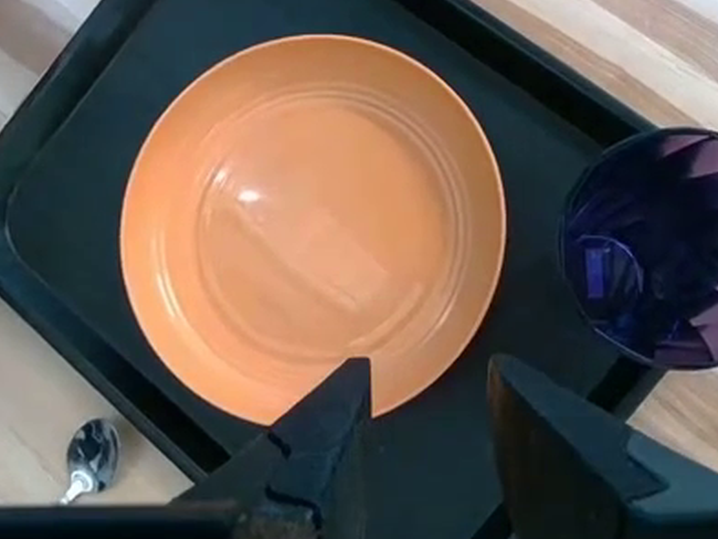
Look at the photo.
Prompt: how far ahead of the gripper tips is the tray @ column 196, row 2 along its axis
Roughly is fine.
Response: The tray @ column 196, row 2 is 0.38 m ahead.

Prompt: Find the left/right offset of the spoon relative to the tips of the gripper. Roughly is fine.
Response: Something like 0.21 m left.

Prompt: What is the forward (approach-axis) distance from the jaw tips to the plate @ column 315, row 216? Roughly is fine.
Response: 0.30 m in the pointing direction.

Prompt: In the eye-in-hand camera, how far vertically is the tray @ column 196, row 2 from the gripper's approach line? Roughly is fine.
Response: Just 0.09 m up.

Prompt: Looking through the wrist camera, do I go up or down to face the spoon head-on?
Response: Looks like down.

Prompt: Looking at the image, how far left or right of the fingertips is the tray @ column 196, row 2? Roughly is fine.
Response: About 0.15 m left.

Prompt: Estimate how much forward motion is left before the fingertips draw even with the spoon. Roughly is fine.
Response: Something like 0.24 m.

